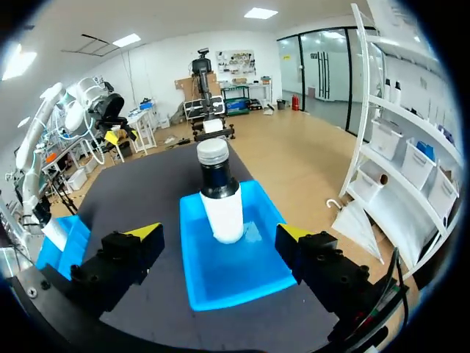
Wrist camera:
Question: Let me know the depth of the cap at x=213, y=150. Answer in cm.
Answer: The camera is 19.6 cm from the cap at x=213, y=150.

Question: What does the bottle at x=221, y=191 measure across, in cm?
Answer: About 5.9 cm across.

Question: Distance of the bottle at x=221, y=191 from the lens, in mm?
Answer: 224 mm or so.

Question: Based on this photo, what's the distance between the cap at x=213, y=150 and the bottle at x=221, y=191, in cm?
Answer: The distance is about 6.3 cm.

